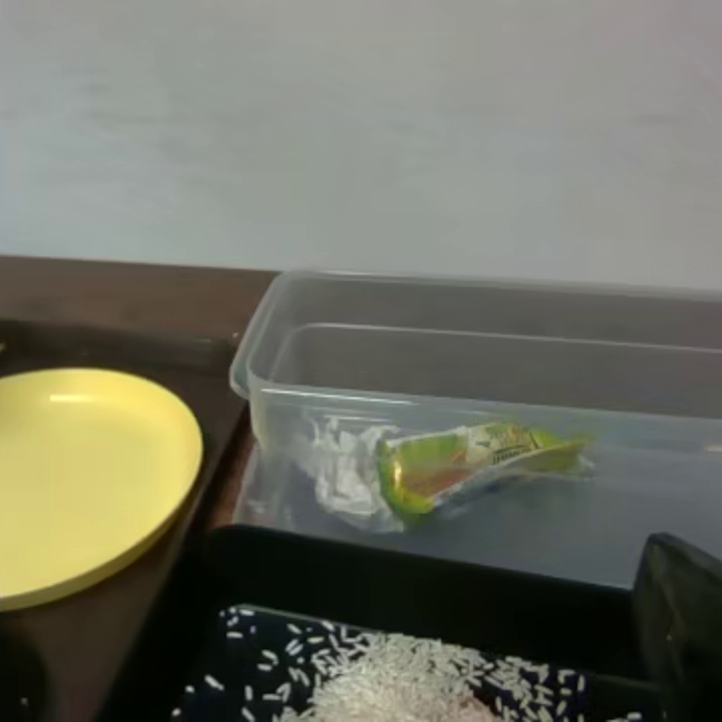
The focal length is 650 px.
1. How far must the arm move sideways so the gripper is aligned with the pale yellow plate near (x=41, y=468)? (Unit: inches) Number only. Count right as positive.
-6
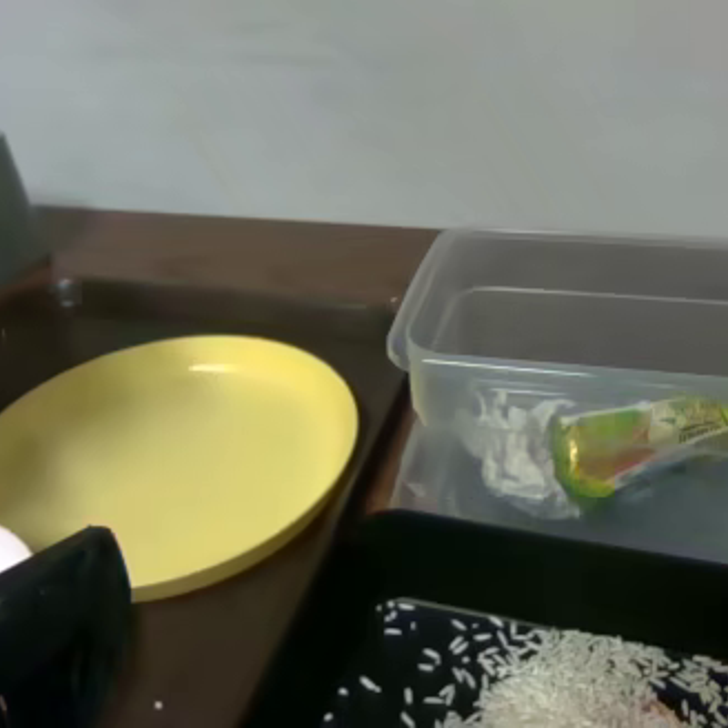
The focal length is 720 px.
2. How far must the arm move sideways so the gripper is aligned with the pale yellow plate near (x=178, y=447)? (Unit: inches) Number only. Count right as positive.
-6
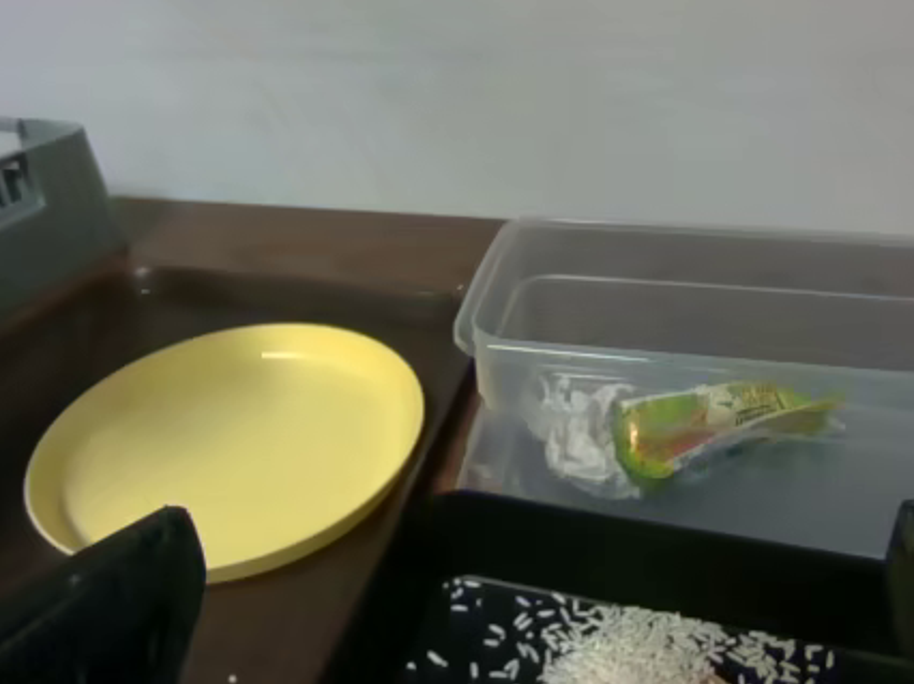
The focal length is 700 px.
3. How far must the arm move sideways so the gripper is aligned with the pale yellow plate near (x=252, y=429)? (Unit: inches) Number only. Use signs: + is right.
-6
